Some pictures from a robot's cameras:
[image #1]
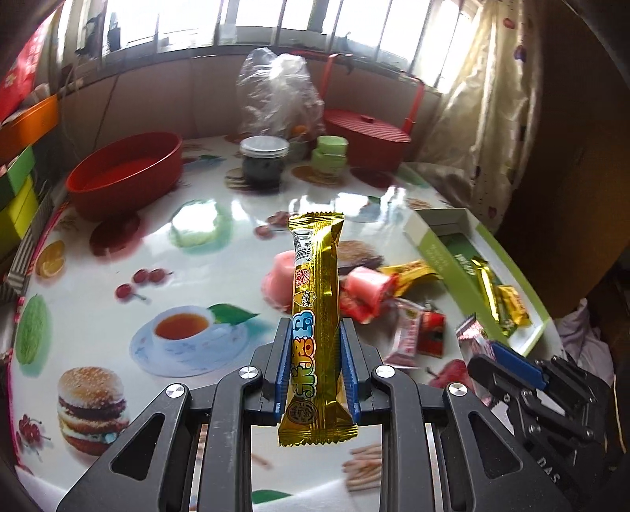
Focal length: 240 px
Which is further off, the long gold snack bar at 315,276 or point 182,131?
point 182,131
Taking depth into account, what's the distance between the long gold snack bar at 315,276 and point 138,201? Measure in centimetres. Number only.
29.5
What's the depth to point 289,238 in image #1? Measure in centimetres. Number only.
28.0
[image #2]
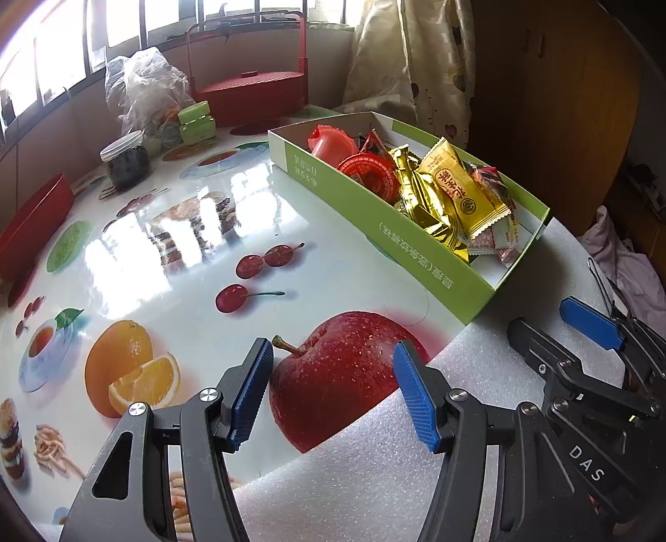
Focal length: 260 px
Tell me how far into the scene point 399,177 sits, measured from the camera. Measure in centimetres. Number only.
18.3
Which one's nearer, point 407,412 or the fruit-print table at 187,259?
point 407,412
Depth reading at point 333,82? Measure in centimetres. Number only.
58.5
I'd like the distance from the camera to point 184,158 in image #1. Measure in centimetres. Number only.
38.0
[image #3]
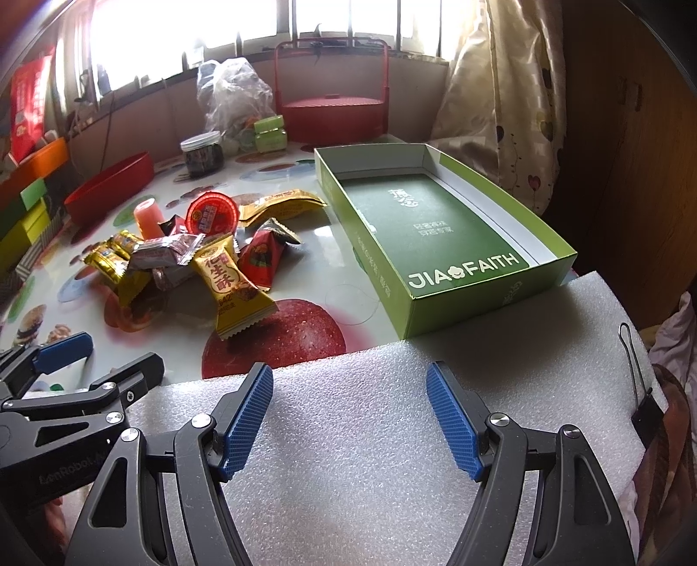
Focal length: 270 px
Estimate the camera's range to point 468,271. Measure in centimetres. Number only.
17.8
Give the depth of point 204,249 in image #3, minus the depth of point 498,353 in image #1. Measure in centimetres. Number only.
4.5
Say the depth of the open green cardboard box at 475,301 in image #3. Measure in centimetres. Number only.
13.1
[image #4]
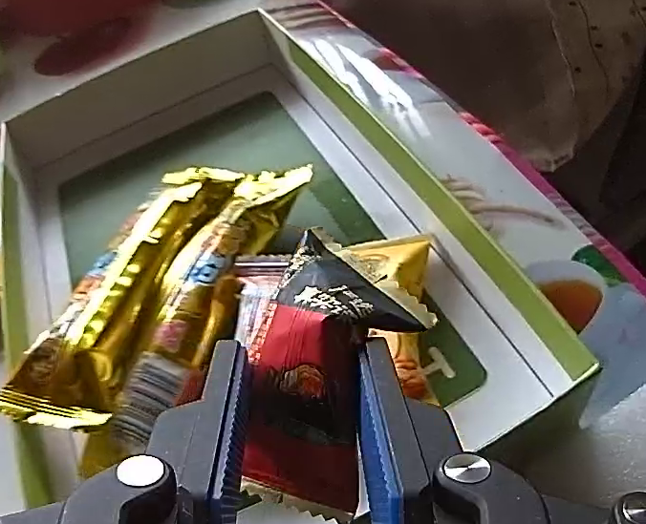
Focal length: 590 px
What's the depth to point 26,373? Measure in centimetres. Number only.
15.8
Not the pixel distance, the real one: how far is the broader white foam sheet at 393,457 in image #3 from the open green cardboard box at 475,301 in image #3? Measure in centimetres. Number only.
8.9
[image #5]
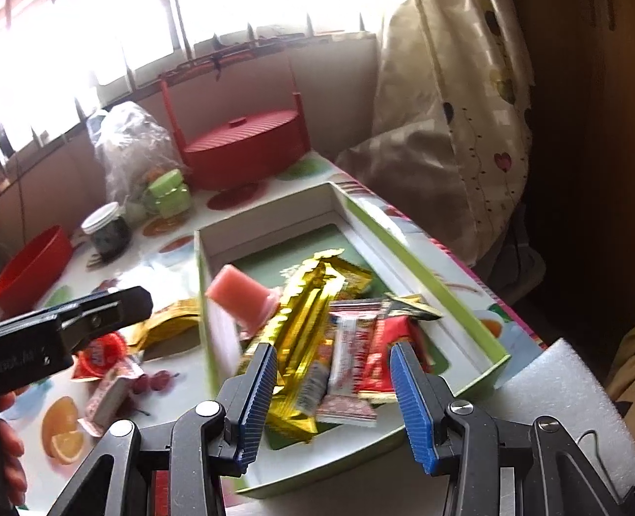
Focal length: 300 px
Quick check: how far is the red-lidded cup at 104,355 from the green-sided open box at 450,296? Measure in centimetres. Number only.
26.4
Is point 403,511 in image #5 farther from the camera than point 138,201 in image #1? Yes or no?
no
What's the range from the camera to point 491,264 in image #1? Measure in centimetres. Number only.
32.2
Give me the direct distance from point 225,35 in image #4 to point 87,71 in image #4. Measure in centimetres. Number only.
13.3
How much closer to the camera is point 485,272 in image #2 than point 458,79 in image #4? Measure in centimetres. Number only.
42.9
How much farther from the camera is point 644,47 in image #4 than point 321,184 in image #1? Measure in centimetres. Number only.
11.3
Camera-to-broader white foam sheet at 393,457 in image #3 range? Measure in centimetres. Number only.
9.7
